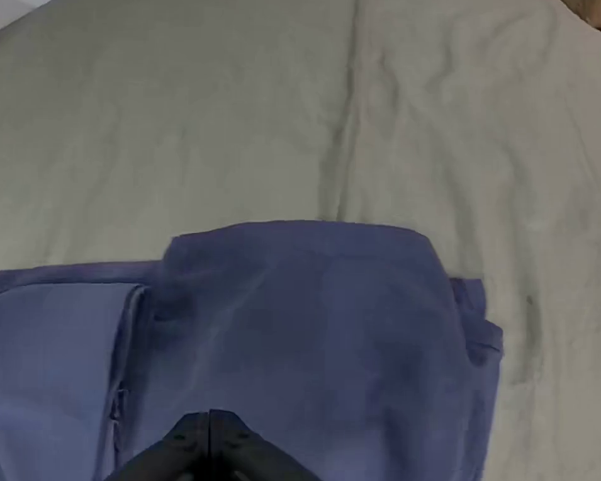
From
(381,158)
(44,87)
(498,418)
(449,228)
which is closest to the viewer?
(498,418)

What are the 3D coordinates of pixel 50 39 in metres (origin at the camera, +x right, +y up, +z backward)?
(-0.456, 0.418, -0.513)

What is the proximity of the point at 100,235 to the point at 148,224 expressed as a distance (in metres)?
0.04

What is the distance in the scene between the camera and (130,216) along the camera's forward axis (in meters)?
0.25

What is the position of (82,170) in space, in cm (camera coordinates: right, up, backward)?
(-19.8, 7.0, -28.5)

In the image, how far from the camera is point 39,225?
25.8 centimetres

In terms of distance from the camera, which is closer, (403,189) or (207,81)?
(403,189)

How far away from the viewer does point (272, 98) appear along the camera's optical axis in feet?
0.98

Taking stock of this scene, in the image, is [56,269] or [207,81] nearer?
[56,269]

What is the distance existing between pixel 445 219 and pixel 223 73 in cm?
24.9

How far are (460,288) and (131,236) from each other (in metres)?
0.22

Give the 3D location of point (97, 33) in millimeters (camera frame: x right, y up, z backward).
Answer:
(-306, 353, -460)

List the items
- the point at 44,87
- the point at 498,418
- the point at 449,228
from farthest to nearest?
the point at 44,87, the point at 449,228, the point at 498,418

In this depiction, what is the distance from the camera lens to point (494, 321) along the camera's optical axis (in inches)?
7.59

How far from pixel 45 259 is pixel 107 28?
1.448ft

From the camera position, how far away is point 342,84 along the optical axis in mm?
302

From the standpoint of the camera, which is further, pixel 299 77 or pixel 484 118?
pixel 299 77

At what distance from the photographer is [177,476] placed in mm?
63

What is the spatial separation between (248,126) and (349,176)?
0.10m

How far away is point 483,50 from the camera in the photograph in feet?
1.06

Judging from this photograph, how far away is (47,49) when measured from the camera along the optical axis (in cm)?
48.4

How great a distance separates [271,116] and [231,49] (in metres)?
0.13

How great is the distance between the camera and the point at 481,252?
21.4cm
